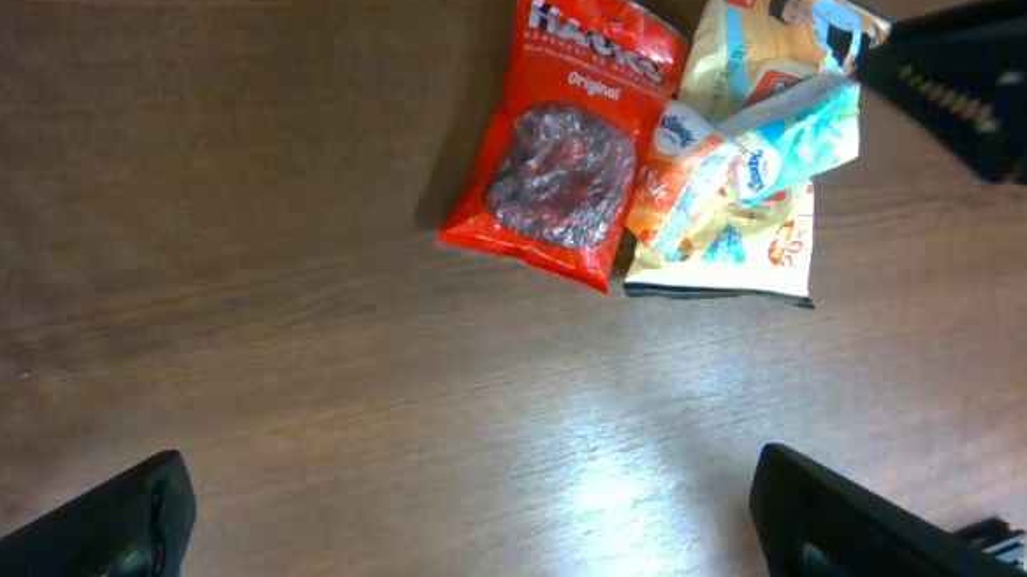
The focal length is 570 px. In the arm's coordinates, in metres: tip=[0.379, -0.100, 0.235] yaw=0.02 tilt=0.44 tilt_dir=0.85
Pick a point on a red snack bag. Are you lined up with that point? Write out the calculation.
Red snack bag: at (598, 55)
Where the gripper would land: (345, 278)
Offset right in the picture ≈ 0.136 m
Offset up in the picture ≈ 0.125 m
Picture right, in the arm's axes = (cos(yaw), sin(yaw)) = (cos(0.02), sin(0.02)) = (1.000, 0.020)
Picture up, in the arm's axes = (-sin(yaw), cos(yaw)) = (-0.020, 1.000)
Move = offset right · picture right + offset up · picture up = 0.136 · (1.000, 0.020) + 0.125 · (-0.020, 1.000) = (0.134, 0.128) m
Target = tip + move = (0.379, -0.100) + (0.134, 0.128) = (0.513, 0.028) m
Distance to move = √(0.134² + 0.128²) = 0.185 m
Lined up (within 0.02 m)? 0.185 ≥ 0.02, so no
